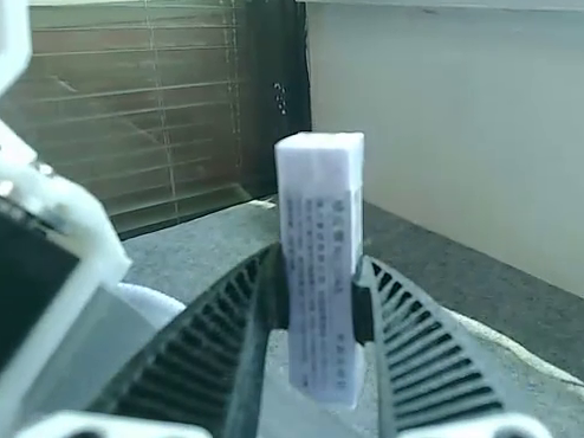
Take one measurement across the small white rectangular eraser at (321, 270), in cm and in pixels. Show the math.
True span ≈ 1.6 cm
Edges: (286, 270), (357, 270)
Span in pixels = 357 - 286 = 71 px
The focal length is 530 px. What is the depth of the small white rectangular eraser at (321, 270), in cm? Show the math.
Distance = focal length * true span / span in pixels = 530 * 1.6 / 71 = 11.9 cm
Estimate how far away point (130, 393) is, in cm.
7.9
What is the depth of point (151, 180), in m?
0.608
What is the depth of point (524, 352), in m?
0.384
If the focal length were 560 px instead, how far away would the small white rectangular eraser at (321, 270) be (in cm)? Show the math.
Distance = focal length * true span / span in pixels = 560 * 1.6 / 71 = 12.6 cm
